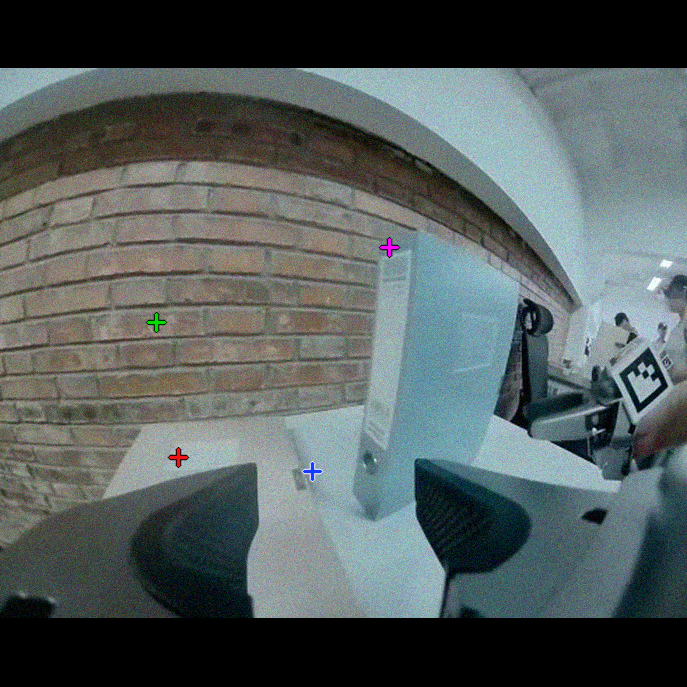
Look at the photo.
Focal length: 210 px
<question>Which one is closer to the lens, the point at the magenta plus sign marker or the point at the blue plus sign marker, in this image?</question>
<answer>the point at the magenta plus sign marker</answer>
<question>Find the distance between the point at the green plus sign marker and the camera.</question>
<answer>around 314 mm</answer>
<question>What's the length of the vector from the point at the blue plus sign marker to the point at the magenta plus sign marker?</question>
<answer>around 332 mm</answer>
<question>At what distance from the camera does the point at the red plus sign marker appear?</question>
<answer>around 205 mm</answer>
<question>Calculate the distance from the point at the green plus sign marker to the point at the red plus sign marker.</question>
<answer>around 256 mm</answer>
